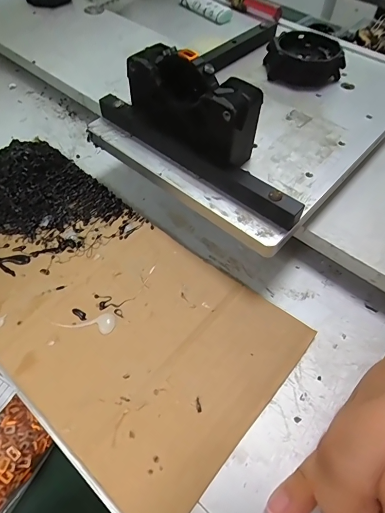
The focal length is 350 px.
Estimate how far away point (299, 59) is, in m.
0.253
